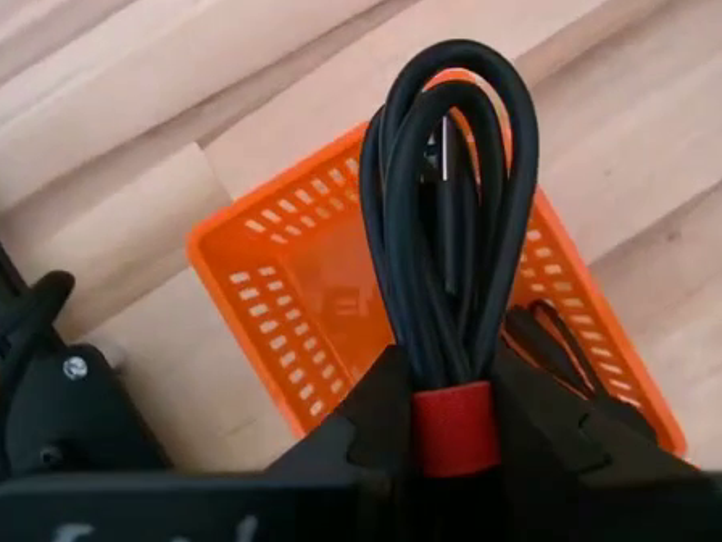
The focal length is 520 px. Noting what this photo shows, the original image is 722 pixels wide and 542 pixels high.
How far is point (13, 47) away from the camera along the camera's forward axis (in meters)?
0.247

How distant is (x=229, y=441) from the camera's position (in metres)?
0.241

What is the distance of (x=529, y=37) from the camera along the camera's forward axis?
0.228m

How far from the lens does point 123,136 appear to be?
9.59 inches

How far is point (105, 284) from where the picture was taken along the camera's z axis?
24.6cm

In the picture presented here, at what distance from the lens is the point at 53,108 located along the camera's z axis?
9.69 inches

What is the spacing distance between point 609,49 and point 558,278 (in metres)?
0.116

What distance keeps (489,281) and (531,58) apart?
17.5cm

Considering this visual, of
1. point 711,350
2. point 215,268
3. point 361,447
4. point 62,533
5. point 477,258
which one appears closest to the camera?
point 62,533

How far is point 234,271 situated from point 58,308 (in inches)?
3.51

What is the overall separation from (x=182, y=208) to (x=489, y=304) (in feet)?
0.610

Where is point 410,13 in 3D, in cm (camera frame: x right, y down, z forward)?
(2.2, -11.4, 23.2)

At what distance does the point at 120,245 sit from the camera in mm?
245

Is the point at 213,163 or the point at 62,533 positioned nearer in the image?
the point at 62,533

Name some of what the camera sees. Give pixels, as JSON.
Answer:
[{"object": "coiled black cable", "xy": [450, 197]}]

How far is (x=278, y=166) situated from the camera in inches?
9.39

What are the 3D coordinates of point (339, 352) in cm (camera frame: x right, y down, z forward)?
(-0.9, 3.6, 23.3)

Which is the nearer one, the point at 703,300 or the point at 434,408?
the point at 434,408
